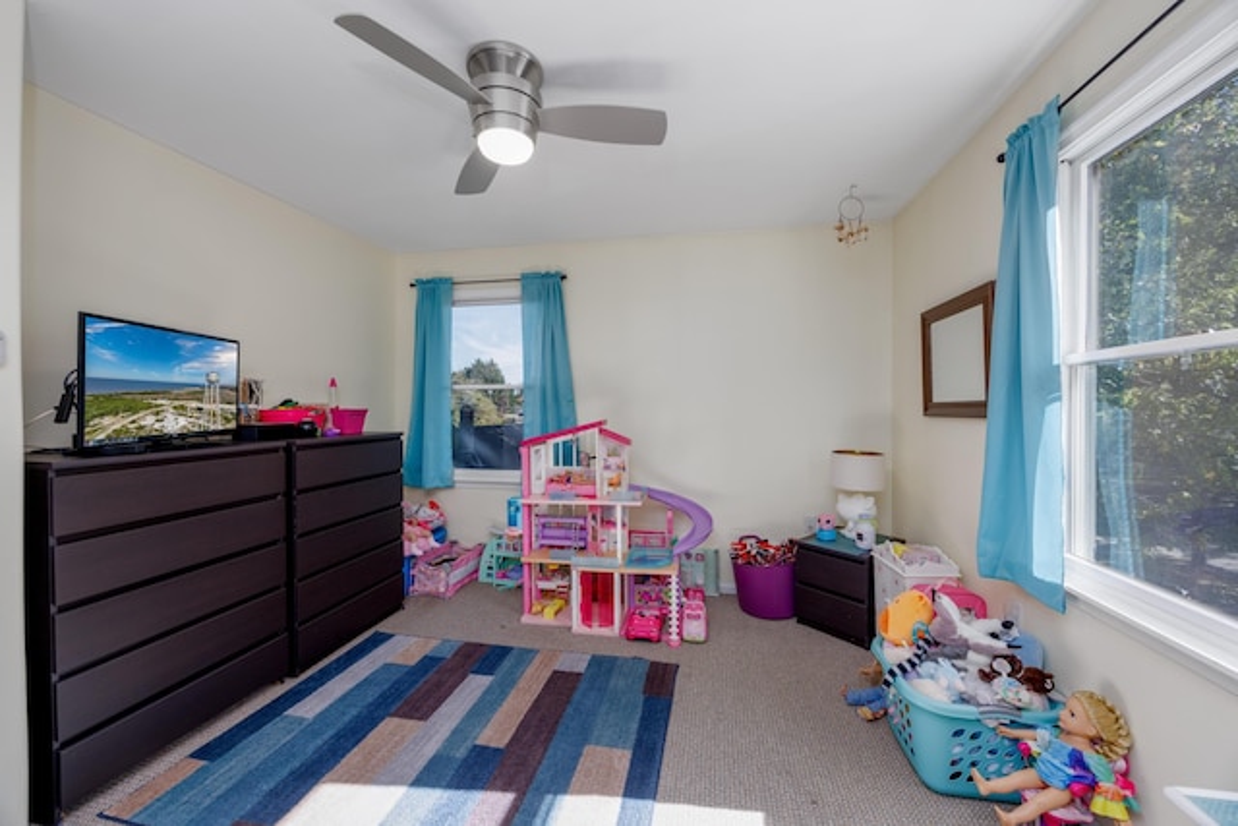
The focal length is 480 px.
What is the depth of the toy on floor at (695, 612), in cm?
262.9
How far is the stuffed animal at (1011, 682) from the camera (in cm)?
155.3
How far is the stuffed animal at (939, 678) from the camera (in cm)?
165.3
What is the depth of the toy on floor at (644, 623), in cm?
262.3
